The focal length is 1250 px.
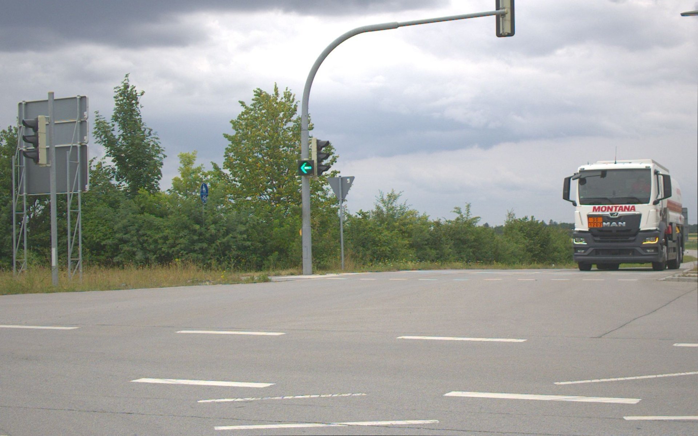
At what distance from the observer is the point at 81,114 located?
26.2m

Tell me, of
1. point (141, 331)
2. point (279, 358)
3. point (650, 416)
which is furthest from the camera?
point (141, 331)

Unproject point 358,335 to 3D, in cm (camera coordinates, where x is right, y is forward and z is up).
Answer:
(14, 1443, -141)

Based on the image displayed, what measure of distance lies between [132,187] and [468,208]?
19365 millimetres

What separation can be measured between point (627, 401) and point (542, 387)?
903 millimetres

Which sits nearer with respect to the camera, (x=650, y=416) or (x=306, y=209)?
(x=650, y=416)

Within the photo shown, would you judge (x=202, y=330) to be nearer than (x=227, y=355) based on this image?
No

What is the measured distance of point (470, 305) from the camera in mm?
18527

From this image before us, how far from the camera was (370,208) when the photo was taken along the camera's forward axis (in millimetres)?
40462

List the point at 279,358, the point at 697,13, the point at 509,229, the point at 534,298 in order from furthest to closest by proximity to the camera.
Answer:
the point at 509,229
the point at 697,13
the point at 534,298
the point at 279,358

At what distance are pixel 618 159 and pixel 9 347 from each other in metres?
25.7

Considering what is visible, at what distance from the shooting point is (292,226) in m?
34.3

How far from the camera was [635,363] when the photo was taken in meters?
11.7

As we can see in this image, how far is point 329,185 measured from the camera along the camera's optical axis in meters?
37.0

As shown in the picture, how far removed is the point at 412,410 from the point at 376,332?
5440 mm

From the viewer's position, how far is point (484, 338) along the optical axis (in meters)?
13.9

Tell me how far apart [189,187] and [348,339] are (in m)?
21.5

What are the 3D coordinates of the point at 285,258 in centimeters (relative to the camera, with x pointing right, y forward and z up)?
(-170, 3435, -124)

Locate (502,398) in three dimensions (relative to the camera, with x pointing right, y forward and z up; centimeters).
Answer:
(120, 958, -142)

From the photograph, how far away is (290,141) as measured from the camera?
119ft

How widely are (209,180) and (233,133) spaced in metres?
2.32

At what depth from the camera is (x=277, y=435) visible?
8.20 meters

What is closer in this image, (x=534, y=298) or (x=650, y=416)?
(x=650, y=416)
